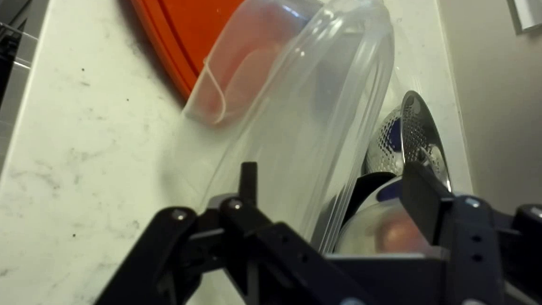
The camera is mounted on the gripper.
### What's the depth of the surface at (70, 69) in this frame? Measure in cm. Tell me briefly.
Approximately 20.5 cm.

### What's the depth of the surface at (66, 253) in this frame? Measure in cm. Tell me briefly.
Approximately 18.3 cm.

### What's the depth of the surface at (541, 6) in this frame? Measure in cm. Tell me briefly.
Approximately 61.6 cm.

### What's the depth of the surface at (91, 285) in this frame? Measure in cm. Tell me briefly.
Approximately 19.0 cm.

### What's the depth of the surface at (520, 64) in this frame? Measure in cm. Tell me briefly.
Approximately 63.5 cm.

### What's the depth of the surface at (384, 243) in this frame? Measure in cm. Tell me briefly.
Approximately 27.4 cm.

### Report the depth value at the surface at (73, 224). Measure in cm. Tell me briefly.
18.9 cm.

